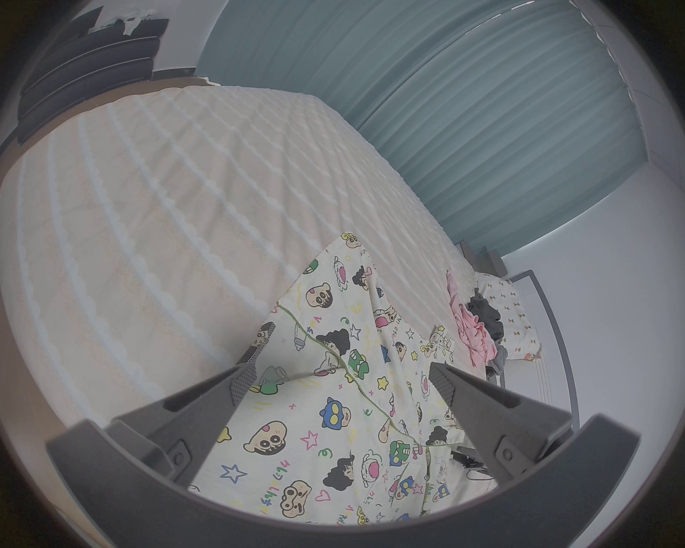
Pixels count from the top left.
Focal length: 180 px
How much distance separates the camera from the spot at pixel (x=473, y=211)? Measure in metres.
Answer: About 1.253 metres.
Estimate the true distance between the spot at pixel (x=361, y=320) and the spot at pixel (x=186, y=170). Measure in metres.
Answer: About 0.396 metres.
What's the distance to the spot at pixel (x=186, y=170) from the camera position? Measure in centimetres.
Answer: About 22.0 centimetres.
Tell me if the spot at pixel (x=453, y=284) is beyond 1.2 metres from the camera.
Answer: Nope.
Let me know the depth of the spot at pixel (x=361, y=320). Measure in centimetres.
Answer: About 32.4 centimetres.
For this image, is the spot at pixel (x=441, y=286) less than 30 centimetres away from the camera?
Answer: Nope.
